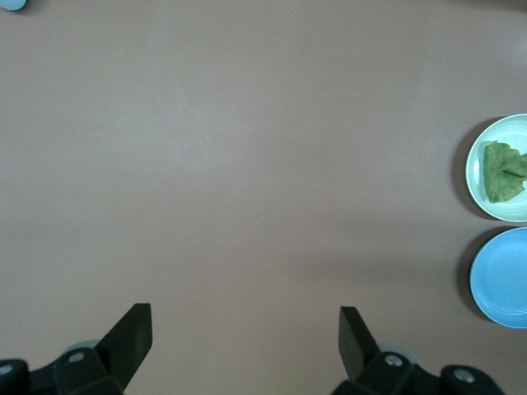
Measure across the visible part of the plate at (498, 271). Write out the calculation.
True size ≈ 17.5 cm
Edge pixels: (498, 234), (498, 322)
Apparent size = 322 − 234 = 88 px
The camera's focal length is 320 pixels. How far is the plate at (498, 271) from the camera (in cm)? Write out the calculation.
Distance from the camera = focal length × true size ÷ apparent size = 320 × 17.5 ÷ 88 = 63.6 cm
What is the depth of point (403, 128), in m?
0.61
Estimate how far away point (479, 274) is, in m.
0.62
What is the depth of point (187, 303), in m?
0.65
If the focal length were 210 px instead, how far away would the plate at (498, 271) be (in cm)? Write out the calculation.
Distance from the camera = focal length × true size ÷ apparent size = 210 × 17.5 ÷ 88 = 41.8 cm
